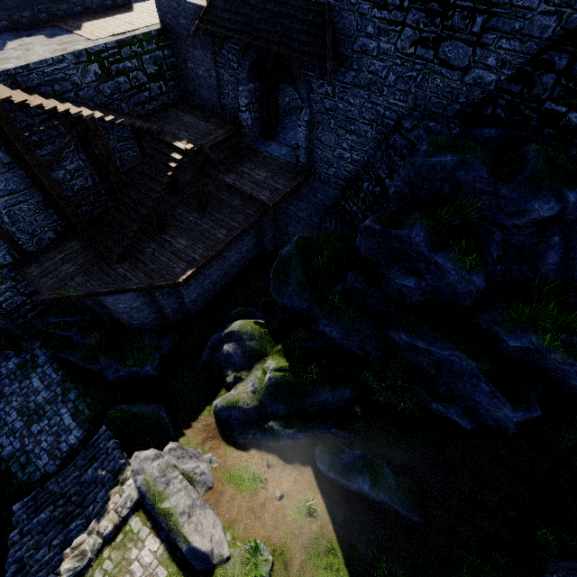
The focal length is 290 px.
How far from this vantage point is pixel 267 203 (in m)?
11.7

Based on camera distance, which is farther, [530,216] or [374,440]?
[374,440]

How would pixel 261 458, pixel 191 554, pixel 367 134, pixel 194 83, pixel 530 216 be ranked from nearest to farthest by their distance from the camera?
pixel 530 216, pixel 191 554, pixel 367 134, pixel 261 458, pixel 194 83

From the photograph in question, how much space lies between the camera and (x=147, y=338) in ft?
45.4

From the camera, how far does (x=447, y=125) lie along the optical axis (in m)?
8.64

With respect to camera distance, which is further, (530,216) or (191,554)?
(191,554)

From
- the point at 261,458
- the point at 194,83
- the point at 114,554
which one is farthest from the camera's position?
the point at 194,83

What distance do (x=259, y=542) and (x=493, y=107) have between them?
14072mm

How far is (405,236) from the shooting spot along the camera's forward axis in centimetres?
824

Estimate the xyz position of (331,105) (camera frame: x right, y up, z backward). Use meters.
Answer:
(1.59, 6.80, -10.69)

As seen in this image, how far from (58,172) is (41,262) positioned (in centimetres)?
385

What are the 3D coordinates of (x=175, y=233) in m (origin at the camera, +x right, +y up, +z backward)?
(-5.37, 2.59, -13.69)

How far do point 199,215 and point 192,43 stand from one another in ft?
23.4

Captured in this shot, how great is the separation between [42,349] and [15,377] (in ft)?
4.93

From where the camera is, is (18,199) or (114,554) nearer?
(114,554)

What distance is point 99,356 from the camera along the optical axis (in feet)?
42.8

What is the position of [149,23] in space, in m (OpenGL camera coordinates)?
(-5.98, 11.36, -12.38)

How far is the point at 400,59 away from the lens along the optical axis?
28.2ft

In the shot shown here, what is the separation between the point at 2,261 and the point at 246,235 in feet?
34.4

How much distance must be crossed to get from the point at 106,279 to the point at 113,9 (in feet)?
41.0

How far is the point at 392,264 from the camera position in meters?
9.21

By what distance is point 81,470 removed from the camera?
10.6 meters

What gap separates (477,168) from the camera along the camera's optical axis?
23.7 feet
